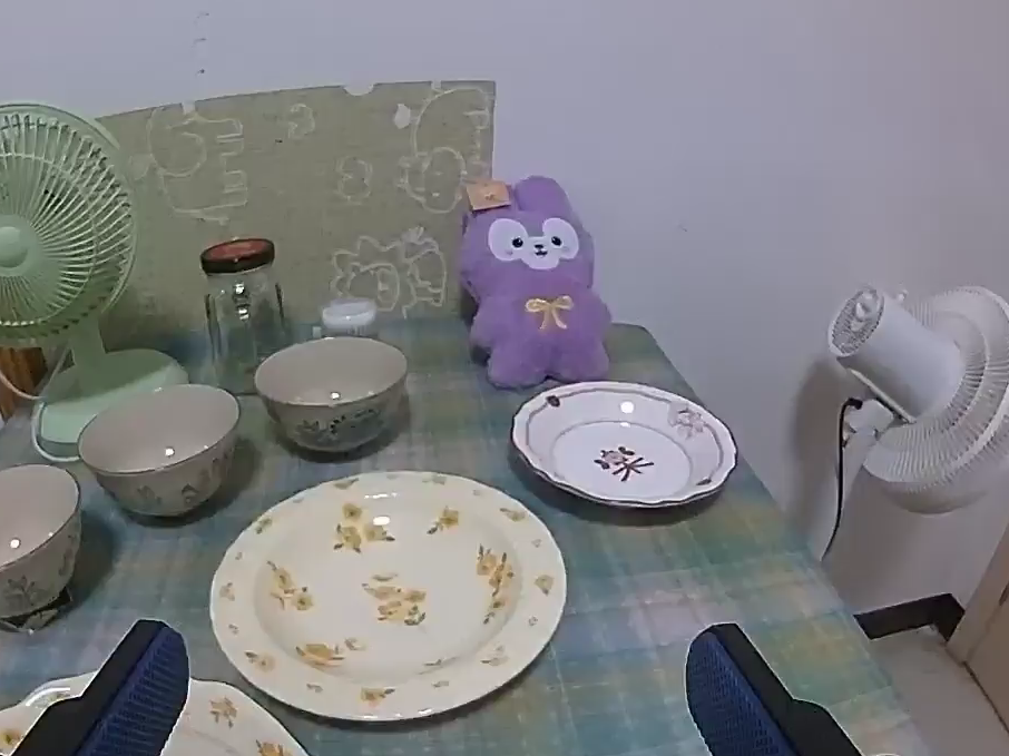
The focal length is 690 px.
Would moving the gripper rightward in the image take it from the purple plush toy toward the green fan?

no

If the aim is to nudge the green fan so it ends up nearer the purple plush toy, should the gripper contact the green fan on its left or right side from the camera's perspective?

left

